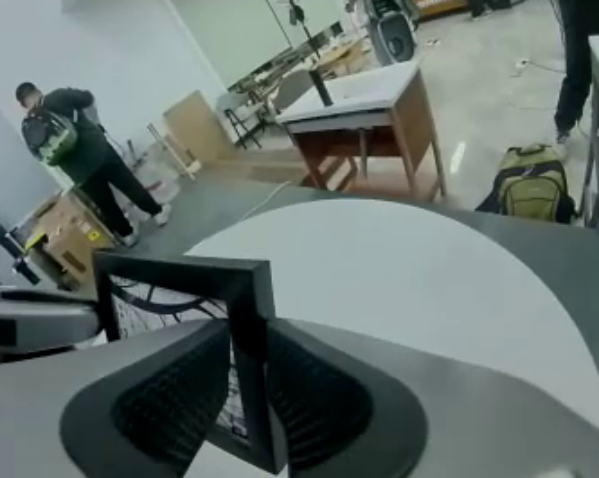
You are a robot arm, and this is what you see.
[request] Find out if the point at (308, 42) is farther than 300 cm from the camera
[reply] Yes
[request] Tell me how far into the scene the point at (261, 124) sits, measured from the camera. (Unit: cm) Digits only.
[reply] 375.2
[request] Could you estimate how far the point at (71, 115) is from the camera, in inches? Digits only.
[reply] 56.0
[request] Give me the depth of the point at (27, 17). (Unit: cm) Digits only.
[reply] 132.1
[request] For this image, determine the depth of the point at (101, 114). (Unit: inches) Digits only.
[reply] 89.7
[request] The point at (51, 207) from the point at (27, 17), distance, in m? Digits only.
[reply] 2.139
